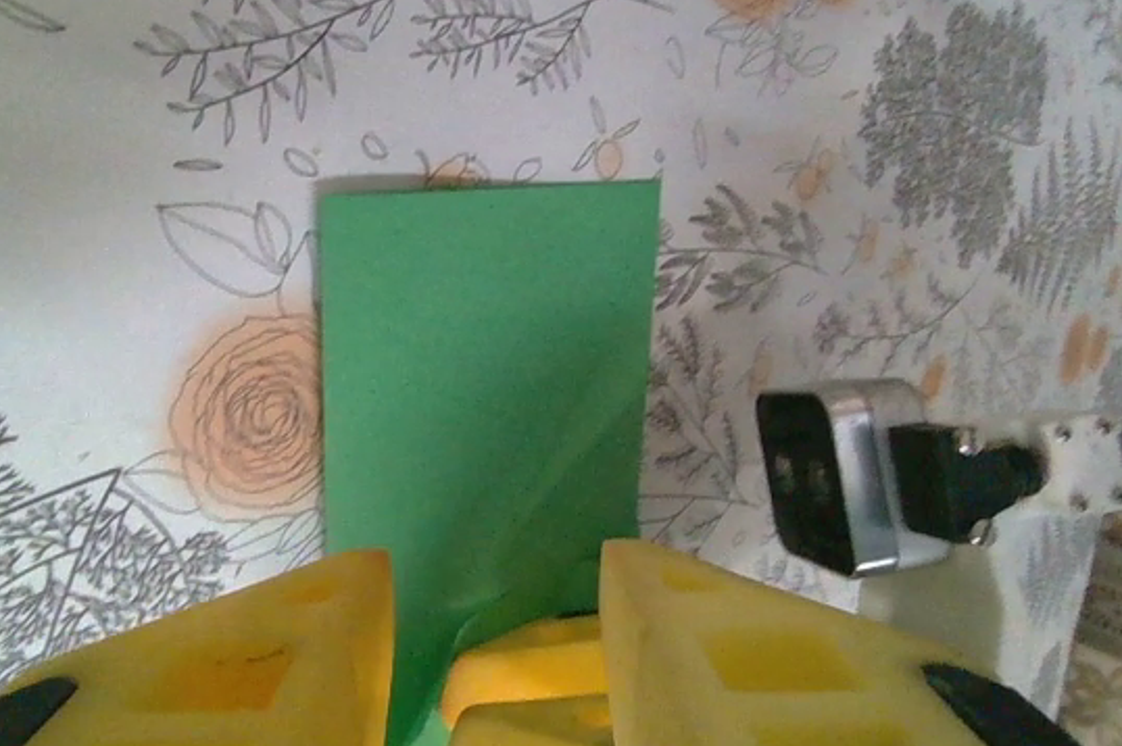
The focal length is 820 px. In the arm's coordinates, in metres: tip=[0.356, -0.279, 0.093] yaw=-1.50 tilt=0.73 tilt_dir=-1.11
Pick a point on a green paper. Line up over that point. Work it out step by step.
Green paper: pixel (486, 311)
Going straight down, the gripper lands at: (238, 416)
Error right in the picture ≈ 0.058 m
Error up in the picture ≈ 0.012 m
Picture right, in the arm's axes = (cos(yaw), sin(yaw)) = (cos(-1.50), sin(-1.50)) = (0.071, -0.997)
Picture up, in the arm's axes = (-sin(yaw), cos(yaw)) = (0.997, 0.071)
Move = error right × picture right + error up × picture up = 0.058 × (0.071, -0.997) + 0.012 × (0.997, 0.071) = (0.016, -0.057) m
Target = tip + move = (0.356, -0.279) + (0.016, -0.057) = (0.372, -0.336) m
Distance to move = √(0.016² + (-0.057)²) = 0.059 m
Lined up to begin with (within 0.02 m)? 0.059 ≥ 0.02, so no
